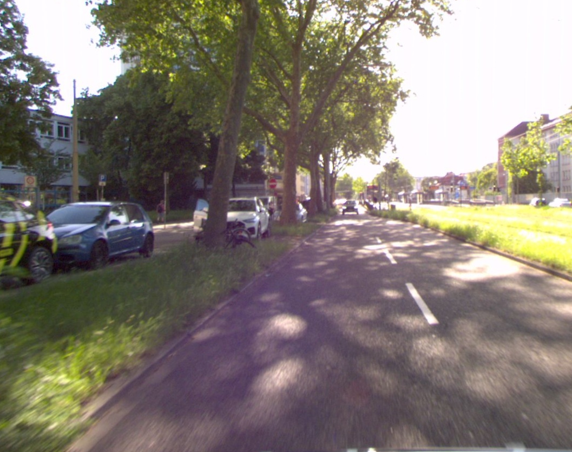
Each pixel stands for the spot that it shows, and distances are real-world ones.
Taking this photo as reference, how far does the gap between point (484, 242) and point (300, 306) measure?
8.91 m

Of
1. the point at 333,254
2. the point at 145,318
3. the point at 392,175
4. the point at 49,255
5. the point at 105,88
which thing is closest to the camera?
the point at 145,318

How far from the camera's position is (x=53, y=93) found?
33.4 metres

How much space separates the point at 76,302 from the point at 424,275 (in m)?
6.58

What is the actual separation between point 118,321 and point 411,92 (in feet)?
113

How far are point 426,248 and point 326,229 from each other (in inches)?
473

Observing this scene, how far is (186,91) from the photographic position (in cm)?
2773

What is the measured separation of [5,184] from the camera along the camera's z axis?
199ft

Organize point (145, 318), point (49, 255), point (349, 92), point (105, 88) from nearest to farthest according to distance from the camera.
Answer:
point (145, 318), point (49, 255), point (349, 92), point (105, 88)

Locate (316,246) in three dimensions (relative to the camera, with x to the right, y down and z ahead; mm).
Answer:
(1225, 748, 18087)

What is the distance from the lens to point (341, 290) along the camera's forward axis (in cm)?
918

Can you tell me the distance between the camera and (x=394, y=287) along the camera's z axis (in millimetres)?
8910

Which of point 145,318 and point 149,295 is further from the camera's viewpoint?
point 149,295

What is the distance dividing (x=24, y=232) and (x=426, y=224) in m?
21.1

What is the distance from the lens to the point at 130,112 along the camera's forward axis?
42955 mm

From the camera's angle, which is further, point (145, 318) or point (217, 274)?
point (217, 274)

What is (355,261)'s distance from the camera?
13119mm

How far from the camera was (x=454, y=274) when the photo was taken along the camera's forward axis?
10.0 meters

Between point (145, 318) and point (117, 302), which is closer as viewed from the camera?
point (145, 318)

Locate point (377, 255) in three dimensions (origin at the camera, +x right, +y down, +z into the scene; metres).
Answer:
(2.76, 0.87, 14.23)

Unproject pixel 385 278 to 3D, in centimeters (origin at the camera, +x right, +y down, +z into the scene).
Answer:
(213, 109, 1007)

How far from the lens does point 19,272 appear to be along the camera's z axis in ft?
28.0

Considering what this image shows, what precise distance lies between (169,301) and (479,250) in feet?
33.2
